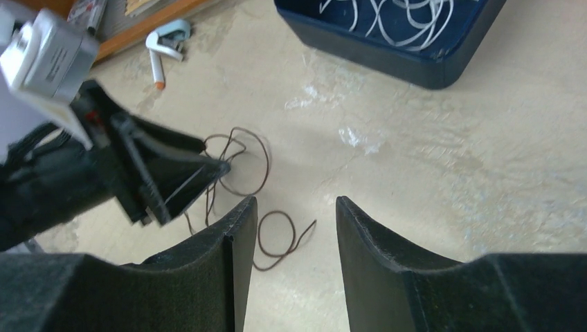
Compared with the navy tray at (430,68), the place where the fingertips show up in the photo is lower.
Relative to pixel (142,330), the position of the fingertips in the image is higher.
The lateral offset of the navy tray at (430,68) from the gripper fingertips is 10.2 centimeters to the right.
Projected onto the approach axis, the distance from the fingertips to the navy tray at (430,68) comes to 12.2 centimeters.
